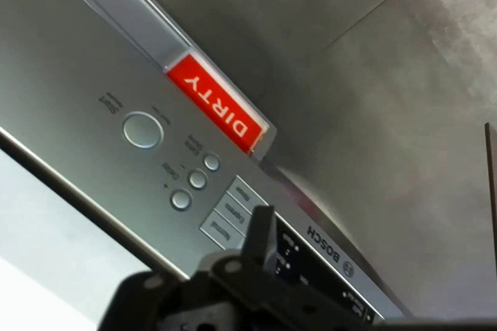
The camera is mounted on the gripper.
Not the length, the width: how wide is the round silver Start button, in centimeters? Leave out the unit.
2.2

What distance is the red rectangular DIRTY label from the camera at, in centimeters? Leave out the unit.
31.4

